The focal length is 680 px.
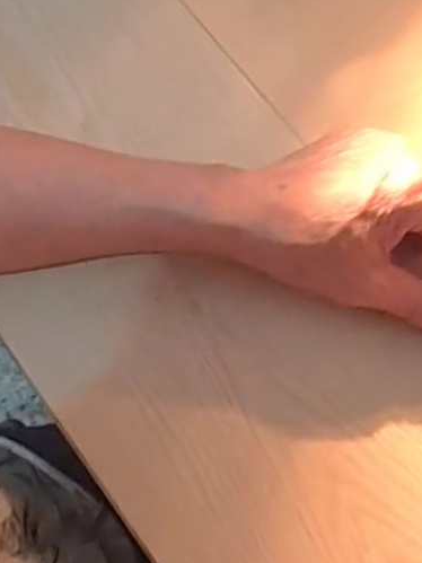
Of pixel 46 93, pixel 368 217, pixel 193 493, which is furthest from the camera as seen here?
pixel 46 93

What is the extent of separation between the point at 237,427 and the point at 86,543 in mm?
138

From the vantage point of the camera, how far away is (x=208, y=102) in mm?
381

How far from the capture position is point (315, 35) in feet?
1.32

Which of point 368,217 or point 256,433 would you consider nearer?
point 368,217

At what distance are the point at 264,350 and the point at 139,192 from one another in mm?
107

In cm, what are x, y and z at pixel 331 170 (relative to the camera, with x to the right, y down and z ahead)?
(5.7, -5.3, 32.5)

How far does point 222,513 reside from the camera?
0.34m

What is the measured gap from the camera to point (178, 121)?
37.8cm

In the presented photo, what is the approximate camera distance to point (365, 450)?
0.35 meters

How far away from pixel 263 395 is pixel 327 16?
228 mm

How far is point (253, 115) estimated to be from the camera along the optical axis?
1.246ft

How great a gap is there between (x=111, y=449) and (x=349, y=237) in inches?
6.19

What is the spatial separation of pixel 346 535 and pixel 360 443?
4.3cm

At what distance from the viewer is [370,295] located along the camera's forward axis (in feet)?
1.10

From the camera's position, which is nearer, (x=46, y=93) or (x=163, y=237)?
(x=163, y=237)

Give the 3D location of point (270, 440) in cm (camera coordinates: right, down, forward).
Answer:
(3.0, 8.0, 35.1)

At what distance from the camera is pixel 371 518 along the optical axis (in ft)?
1.13

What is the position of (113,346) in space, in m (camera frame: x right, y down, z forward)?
(-0.051, 0.033, 0.353)

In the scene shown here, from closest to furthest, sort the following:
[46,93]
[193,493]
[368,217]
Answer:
[368,217] → [193,493] → [46,93]

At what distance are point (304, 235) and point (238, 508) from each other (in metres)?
0.14

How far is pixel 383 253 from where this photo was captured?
0.32 m
